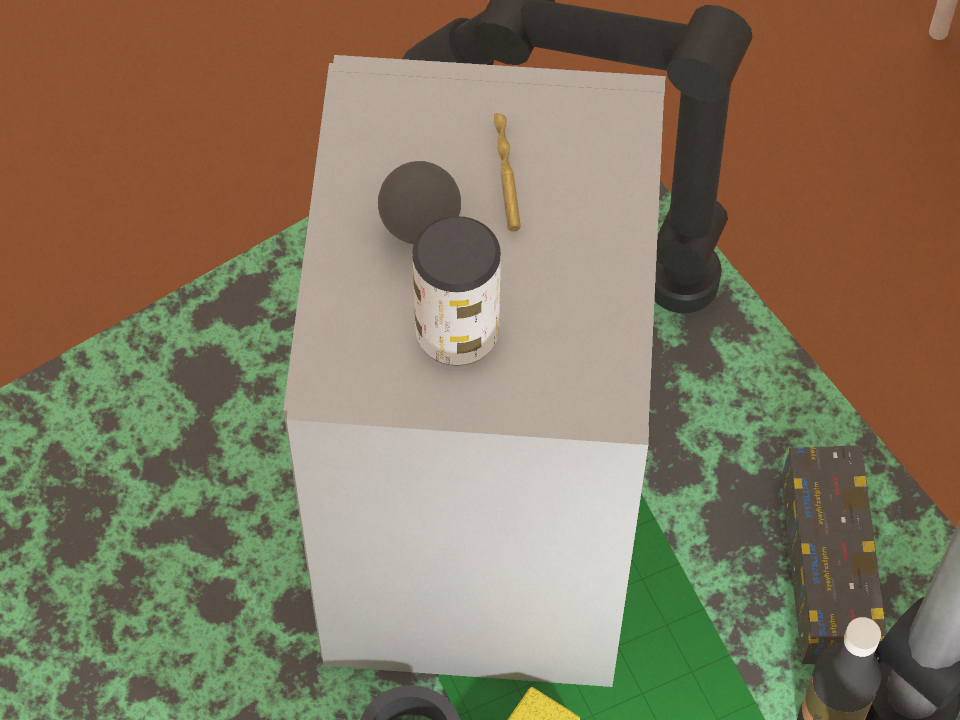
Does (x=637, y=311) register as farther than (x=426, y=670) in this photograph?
No

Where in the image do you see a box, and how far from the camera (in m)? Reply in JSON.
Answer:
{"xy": [830, 545], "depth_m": 2.244}

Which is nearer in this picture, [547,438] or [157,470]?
[547,438]

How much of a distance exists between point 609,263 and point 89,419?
0.73 m

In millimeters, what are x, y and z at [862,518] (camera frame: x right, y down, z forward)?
(371, 154, 2258)

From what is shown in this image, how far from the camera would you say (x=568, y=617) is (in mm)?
2103

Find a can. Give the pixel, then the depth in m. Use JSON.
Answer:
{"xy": [456, 290], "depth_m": 1.720}

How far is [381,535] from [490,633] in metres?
0.22

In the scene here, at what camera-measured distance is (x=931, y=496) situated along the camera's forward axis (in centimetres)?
308.6

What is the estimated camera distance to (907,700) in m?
2.17

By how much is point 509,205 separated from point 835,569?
1.879 ft

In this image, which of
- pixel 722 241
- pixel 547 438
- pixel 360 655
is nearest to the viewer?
pixel 547 438

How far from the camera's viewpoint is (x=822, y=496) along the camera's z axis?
7.446 ft

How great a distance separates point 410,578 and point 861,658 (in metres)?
0.40

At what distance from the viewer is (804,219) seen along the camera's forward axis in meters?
3.29

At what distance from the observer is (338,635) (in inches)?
85.99

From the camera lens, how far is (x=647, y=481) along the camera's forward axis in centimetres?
235.5

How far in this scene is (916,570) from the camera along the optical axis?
2.31 metres

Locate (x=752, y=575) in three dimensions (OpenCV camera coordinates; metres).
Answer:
(0.270, 0.214, 2.306)
